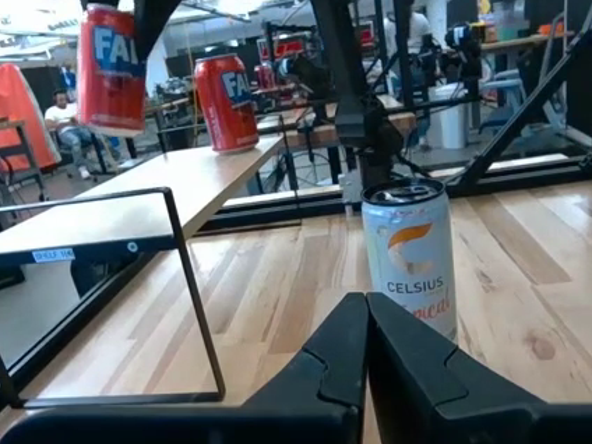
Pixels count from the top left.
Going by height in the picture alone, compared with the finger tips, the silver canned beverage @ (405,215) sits higher.
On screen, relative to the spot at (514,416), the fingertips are higher.
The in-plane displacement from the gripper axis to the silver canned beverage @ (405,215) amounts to 0.038 metres to the right and 0.029 metres down.
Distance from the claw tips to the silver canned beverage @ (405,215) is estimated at 0.178 metres.
